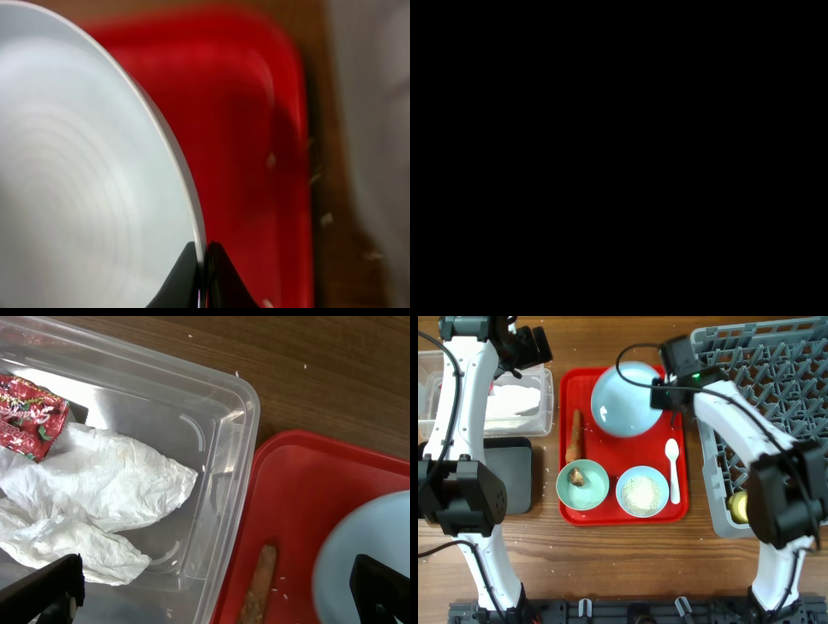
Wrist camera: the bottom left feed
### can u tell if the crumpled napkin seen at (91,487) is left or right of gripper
left

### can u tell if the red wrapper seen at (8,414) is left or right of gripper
left

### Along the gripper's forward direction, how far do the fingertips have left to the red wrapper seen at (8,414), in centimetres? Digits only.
15.3

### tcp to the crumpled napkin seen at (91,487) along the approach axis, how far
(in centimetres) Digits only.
12.7

